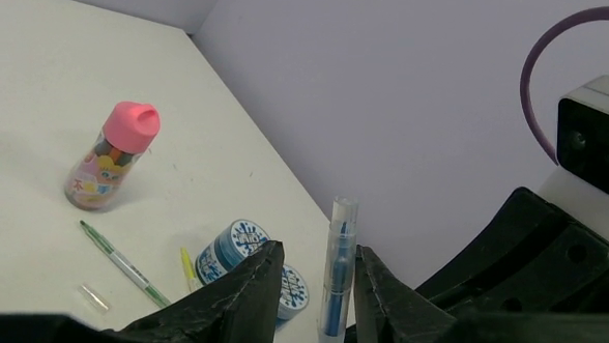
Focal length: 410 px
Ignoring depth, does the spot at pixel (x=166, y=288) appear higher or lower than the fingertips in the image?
In the image, the spot at pixel (x=166, y=288) appears lower than the fingertips.
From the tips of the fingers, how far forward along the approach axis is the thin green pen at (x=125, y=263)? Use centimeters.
The thin green pen at (x=125, y=263) is 13.1 cm ahead.
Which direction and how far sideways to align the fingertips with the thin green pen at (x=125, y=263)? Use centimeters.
Looks like 20.2 cm to the left.
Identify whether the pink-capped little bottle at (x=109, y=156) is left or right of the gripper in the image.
Left, judging by the image.
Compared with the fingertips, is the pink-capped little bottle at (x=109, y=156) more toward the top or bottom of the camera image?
The pink-capped little bottle at (x=109, y=156) is closer to the top edge than the fingertips.
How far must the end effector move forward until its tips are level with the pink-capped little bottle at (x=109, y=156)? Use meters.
About 0.193 m, forward only.
